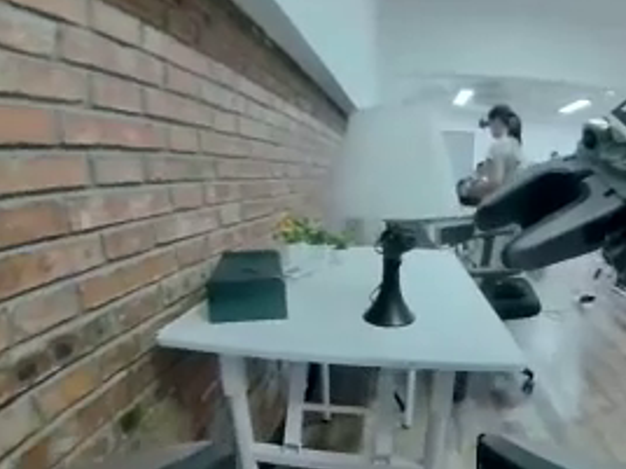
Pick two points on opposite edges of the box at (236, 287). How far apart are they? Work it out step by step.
Actual span ≈ 14.2 cm
Edge pixels: (206, 287), (286, 287)
Span in the image = 286 - 206 = 80 px
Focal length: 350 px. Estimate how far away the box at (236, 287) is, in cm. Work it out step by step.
Depth = focal length × actual span / span in the image = 350 × 14.2 / 80 = 62.1 cm
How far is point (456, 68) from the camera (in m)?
3.341
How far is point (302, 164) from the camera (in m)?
1.481
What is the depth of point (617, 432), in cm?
131.5
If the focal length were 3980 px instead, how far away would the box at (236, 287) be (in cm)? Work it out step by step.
Depth = focal length × actual span / span in the image = 3980 × 14.2 / 80 = 706.5 cm
